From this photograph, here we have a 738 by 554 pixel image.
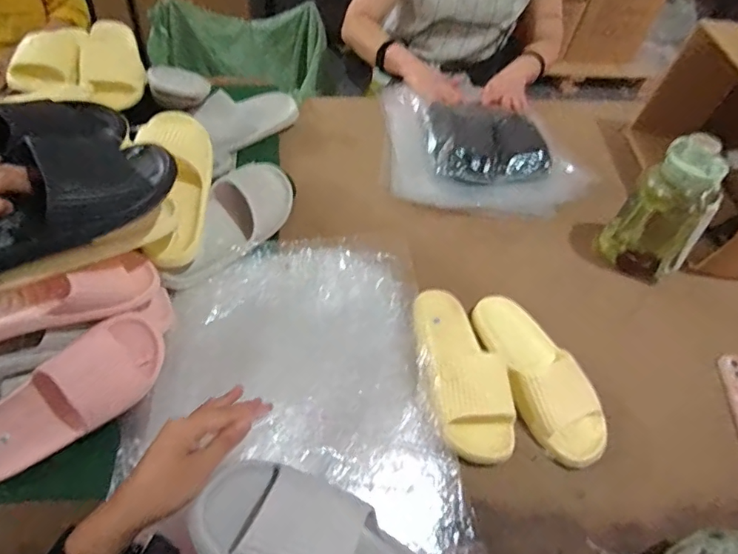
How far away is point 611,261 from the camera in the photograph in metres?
0.799

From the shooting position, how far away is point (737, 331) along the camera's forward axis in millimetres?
708

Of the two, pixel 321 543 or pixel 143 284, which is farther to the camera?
pixel 143 284

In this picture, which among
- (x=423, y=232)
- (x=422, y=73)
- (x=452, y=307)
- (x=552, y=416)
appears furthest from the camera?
(x=422, y=73)

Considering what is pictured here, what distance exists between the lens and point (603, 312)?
764 mm

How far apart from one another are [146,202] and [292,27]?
3.381 feet

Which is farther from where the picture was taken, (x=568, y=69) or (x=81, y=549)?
(x=568, y=69)

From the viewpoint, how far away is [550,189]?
2.846ft

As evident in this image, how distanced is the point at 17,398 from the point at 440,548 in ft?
1.579

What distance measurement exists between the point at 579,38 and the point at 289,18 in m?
1.435

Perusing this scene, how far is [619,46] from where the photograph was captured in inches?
84.61

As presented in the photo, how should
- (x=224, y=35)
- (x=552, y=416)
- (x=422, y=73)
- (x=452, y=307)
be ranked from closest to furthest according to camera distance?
(x=552, y=416) < (x=452, y=307) < (x=422, y=73) < (x=224, y=35)

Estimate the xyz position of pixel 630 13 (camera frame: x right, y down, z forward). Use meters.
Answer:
(1.068, -1.082, 2.044)

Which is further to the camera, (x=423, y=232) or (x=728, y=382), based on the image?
(x=423, y=232)

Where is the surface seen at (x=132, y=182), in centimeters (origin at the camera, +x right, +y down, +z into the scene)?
(-24.9, -9.9, 48.1)

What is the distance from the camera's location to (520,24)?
117.2 centimetres

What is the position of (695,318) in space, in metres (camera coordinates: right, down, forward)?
(0.469, 0.061, 0.725)

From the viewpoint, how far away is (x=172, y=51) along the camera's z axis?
4.120 ft

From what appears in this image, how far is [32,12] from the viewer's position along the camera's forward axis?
1.007m

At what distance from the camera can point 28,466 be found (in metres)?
0.495

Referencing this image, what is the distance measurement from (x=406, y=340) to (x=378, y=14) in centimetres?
88.2

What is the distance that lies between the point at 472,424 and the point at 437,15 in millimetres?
964

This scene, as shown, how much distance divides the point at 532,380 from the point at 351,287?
0.266 metres
